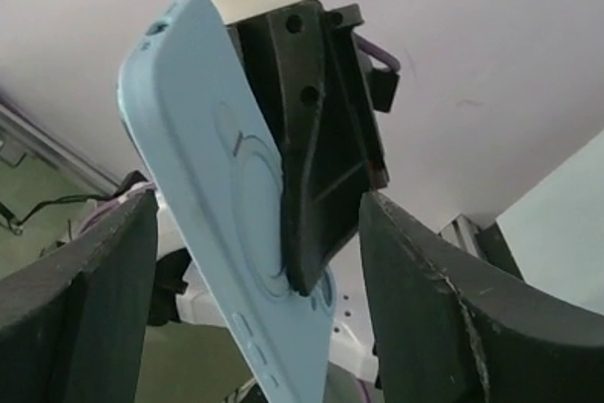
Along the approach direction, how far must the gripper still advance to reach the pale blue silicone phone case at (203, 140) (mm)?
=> 28 millimeters
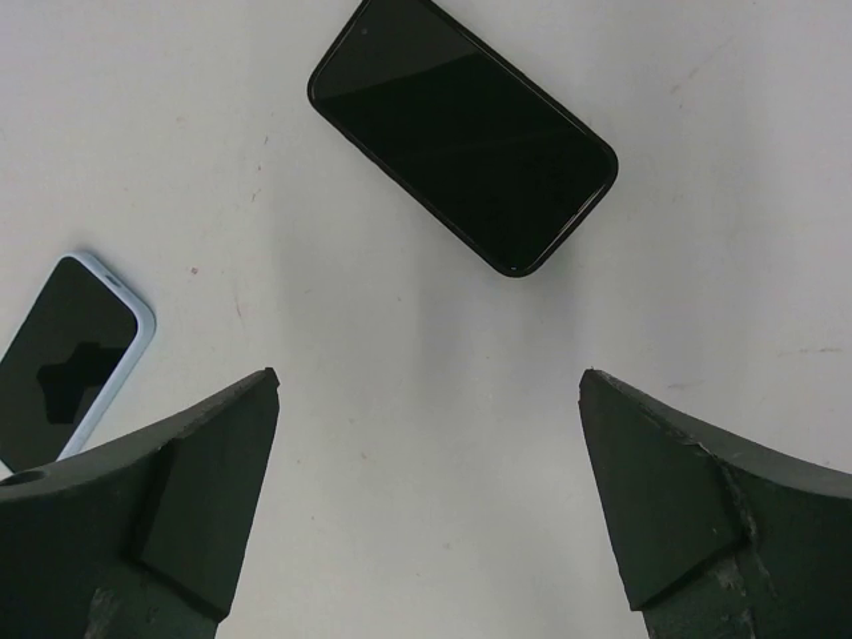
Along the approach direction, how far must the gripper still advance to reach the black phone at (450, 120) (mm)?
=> 158 millimeters
